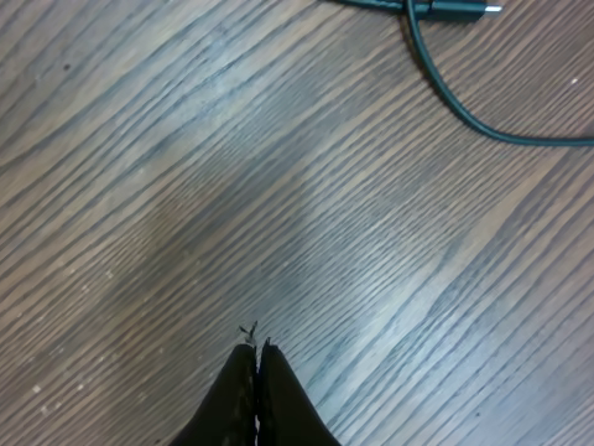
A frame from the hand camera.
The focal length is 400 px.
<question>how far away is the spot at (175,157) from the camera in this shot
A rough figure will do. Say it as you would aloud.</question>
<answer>One hundred seventy-one millimetres</answer>
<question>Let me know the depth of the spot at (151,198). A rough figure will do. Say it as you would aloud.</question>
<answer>One hundred seventy-two millimetres</answer>
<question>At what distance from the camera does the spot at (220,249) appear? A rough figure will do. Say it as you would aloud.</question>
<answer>One hundred eighty millimetres</answer>
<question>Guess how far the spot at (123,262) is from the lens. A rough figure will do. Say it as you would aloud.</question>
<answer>One hundred seventy-four millimetres</answer>
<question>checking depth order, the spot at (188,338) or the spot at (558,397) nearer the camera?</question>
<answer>The spot at (188,338)</answer>
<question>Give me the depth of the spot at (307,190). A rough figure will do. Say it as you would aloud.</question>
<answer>One hundred eighty-three millimetres</answer>
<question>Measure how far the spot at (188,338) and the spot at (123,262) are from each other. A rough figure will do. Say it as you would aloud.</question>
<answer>Forty-seven millimetres</answer>
